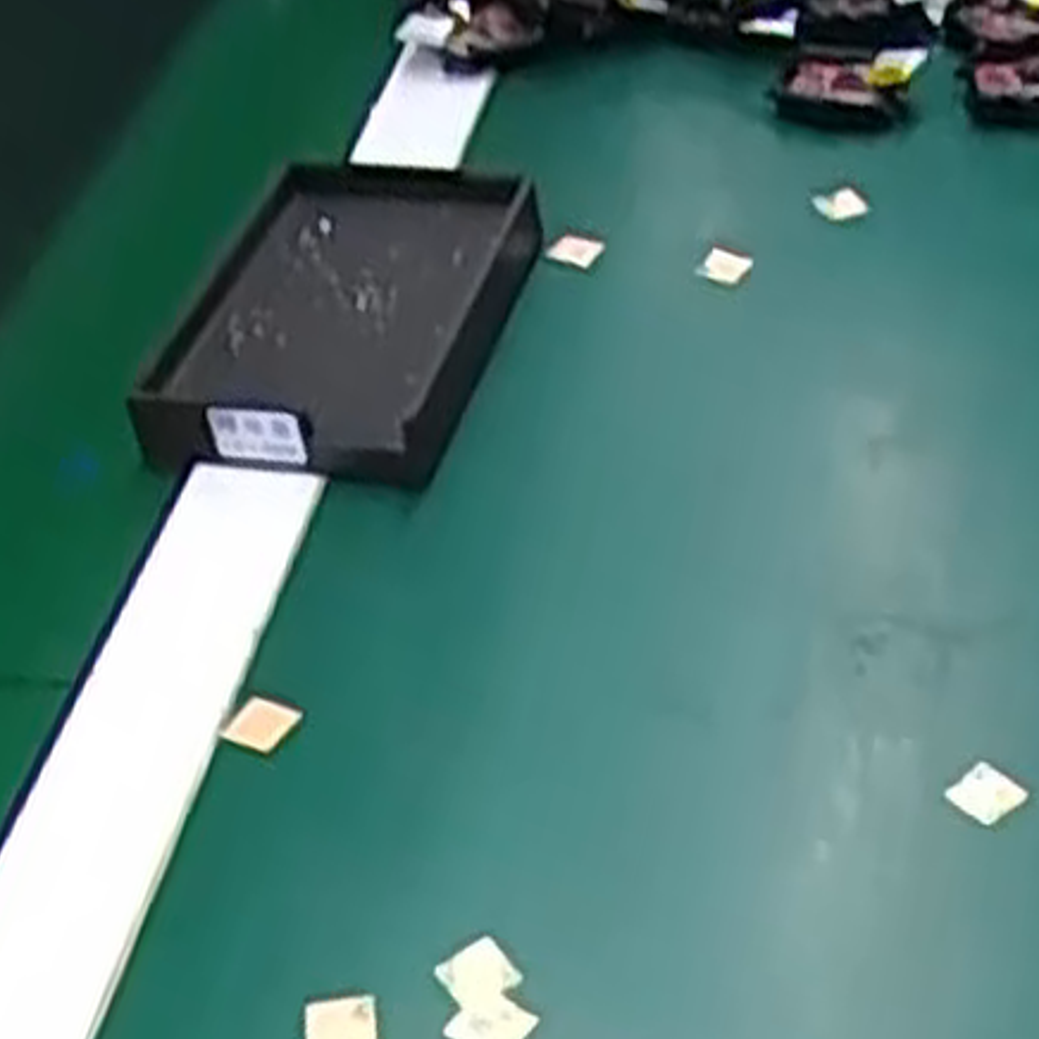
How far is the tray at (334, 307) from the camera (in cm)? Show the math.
Opposite edges: (145, 460), (531, 185)
True size ≈ 15.0 cm
Apparent size = √((531 − 145)² + (460 − 185)²) = 474 px
Focal length ≈ 1790 px
Distance = focal length × true size ÷ apparent size = 1790 × 15.0 ÷ 474 = 56.6 cm
